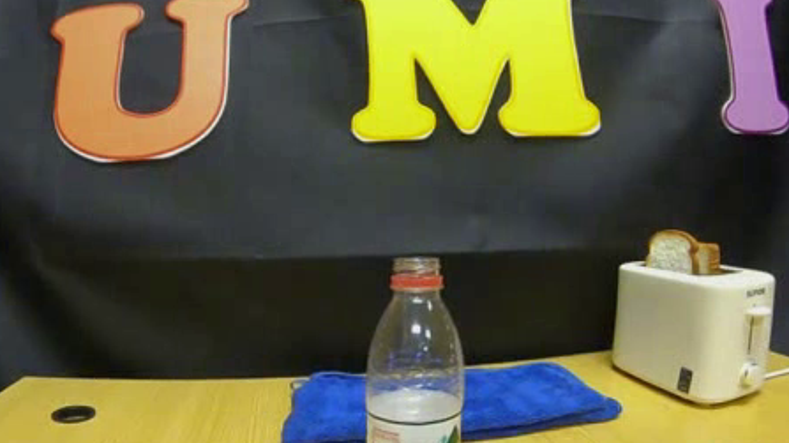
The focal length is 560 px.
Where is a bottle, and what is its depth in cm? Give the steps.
Pixel: (417, 341)
Edge pixels: (366, 410), (459, 415)
Apparent size = √((459 - 366)² + (415 - 410)²) = 93 px
True size ≈ 5.2 cm
Depth = focal length · true size / apparent size = 560 · 5.2 / 93 = 31.3 cm
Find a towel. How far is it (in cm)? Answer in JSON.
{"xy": [519, 399], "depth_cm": 52.4}
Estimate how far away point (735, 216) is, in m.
0.67
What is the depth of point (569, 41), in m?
0.67
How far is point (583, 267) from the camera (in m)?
0.70
